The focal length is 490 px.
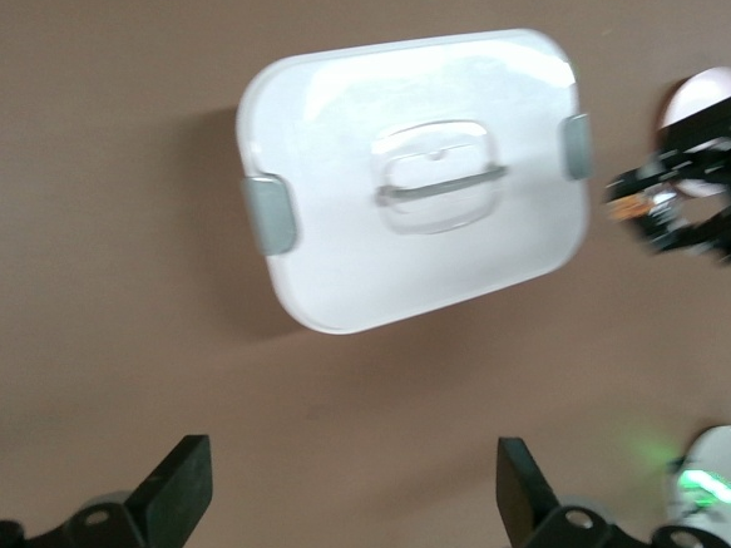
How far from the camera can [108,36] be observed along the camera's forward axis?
18.88 inches

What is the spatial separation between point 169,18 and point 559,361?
0.654m

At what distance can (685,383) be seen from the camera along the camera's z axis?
0.795 metres

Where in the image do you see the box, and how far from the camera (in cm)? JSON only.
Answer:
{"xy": [416, 176], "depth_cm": 43.2}

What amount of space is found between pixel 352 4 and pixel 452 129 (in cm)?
22.3

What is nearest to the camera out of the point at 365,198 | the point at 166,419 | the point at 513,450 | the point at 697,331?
the point at 513,450

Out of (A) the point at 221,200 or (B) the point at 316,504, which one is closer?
(A) the point at 221,200

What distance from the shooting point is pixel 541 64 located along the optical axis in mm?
452

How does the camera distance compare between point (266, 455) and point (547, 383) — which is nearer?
point (266, 455)

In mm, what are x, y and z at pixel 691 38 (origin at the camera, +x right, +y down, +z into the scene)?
(479, -347, 694)

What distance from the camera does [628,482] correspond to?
0.788 meters

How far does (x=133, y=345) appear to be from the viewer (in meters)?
0.527

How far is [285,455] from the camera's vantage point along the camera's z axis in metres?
0.597

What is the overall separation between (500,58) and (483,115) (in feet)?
0.177

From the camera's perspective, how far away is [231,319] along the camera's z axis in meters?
0.554

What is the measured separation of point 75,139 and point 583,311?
0.672m

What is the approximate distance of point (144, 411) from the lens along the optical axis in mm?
540

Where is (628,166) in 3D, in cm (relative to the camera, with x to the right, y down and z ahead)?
(38.4, -15.7, 69.2)
